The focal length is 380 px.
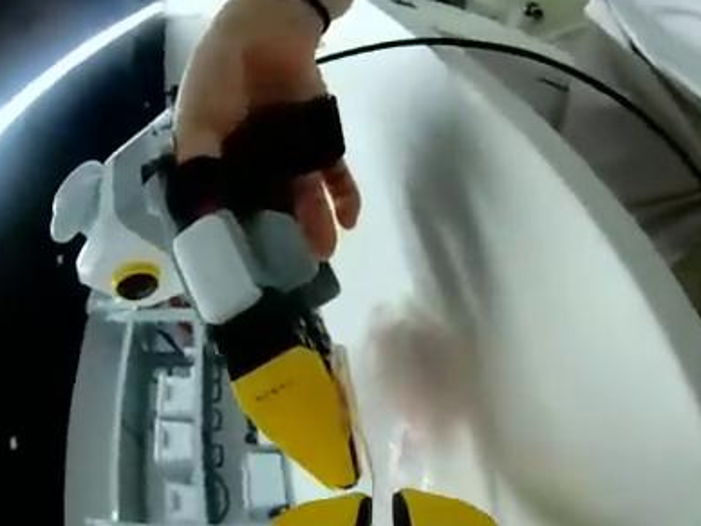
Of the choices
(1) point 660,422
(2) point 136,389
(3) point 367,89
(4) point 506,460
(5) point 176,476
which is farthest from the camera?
(2) point 136,389

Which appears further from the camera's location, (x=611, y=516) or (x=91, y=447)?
(x=91, y=447)

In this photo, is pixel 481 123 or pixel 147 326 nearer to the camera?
pixel 481 123

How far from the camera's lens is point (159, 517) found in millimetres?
2027

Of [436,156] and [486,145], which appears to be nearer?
[486,145]

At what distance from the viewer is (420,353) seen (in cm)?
23.7

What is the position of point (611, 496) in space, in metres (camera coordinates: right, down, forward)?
(0.083, 0.071, 0.083)

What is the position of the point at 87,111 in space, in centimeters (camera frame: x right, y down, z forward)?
(-284.2, -177.3, 320.3)

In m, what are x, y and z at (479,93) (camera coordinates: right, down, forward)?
(0.064, -0.091, 0.178)

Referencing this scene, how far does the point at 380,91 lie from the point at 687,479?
0.354 m

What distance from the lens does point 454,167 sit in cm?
20.1

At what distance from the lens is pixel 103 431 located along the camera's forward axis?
2475 mm

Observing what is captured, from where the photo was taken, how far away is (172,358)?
2994mm

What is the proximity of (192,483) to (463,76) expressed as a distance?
8.564 feet

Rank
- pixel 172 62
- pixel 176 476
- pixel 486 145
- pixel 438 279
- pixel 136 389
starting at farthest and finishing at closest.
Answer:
pixel 172 62, pixel 136 389, pixel 176 476, pixel 438 279, pixel 486 145

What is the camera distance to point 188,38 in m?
4.391

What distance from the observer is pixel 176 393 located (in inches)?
89.47

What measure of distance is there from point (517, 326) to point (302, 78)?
147 mm

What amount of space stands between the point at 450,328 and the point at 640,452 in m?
0.128

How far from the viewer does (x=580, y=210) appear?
114 millimetres

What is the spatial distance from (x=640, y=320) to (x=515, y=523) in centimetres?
10.5

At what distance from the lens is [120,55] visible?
11.896ft
